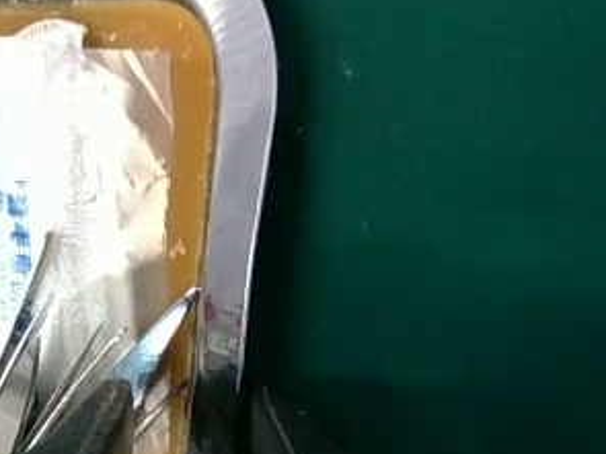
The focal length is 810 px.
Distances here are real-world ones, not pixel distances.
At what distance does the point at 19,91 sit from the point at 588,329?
107 millimetres

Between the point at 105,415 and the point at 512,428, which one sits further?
the point at 512,428

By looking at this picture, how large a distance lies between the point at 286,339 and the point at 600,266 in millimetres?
54

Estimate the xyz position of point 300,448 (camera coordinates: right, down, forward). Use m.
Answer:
(0.000, 0.029, 0.104)

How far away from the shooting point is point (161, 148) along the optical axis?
0.482 ft

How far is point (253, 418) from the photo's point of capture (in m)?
0.13

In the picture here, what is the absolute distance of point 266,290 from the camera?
0.15 m

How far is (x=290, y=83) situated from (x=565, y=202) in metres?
0.05

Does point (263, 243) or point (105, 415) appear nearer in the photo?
point (105, 415)

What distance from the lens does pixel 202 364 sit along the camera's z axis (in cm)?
14.4

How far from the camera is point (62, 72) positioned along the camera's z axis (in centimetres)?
14.7

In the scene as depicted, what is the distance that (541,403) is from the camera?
0.444ft

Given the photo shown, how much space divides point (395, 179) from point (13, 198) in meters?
0.07

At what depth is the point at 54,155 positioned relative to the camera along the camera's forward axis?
148 mm

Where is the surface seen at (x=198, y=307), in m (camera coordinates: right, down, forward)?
(-0.019, 0.014, 0.144)

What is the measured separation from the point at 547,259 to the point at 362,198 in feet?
0.10

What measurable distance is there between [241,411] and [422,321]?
0.04 metres

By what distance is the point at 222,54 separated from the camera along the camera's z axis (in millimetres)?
140

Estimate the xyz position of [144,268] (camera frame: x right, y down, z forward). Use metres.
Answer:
(-0.030, 0.008, 0.148)

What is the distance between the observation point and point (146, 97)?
14.7cm

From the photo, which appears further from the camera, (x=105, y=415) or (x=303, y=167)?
(x=303, y=167)
